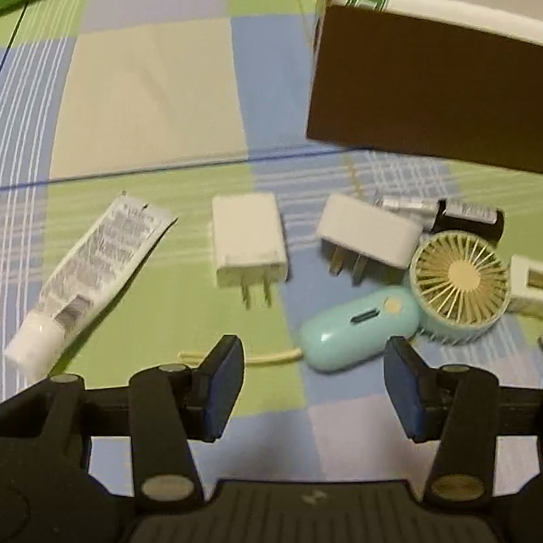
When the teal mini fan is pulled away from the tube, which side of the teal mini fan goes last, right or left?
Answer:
Left.
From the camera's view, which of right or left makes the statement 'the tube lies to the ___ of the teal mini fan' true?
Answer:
Left.
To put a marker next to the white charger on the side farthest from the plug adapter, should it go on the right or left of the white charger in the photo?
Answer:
Left.
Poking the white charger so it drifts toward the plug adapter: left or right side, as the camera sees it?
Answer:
Left.
